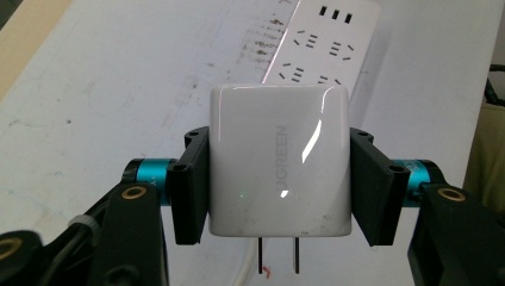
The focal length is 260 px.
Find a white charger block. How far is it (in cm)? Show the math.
Pixel: (281, 168)
Opposite edges: (280, 86), (280, 236)
Span in pixels = 236 − 86 = 150 px
Physical span ≈ 5.3 cm
Distance = focal length × physical span ÷ span in pixels = 260 × 5.3 ÷ 150 = 9.2 cm
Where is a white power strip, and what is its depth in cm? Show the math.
Pixel: (322, 50)
Opposite edges: (286, 31), (364, 58)
Span in pixels = √((364 − 286)² + (58 − 31)²) = 83 px
Physical span ≈ 8.4 cm
Distance = focal length × physical span ÷ span in pixels = 260 × 8.4 ÷ 83 = 26.3 cm
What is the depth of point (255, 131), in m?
0.092
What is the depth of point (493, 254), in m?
0.051
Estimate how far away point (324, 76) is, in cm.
25.7
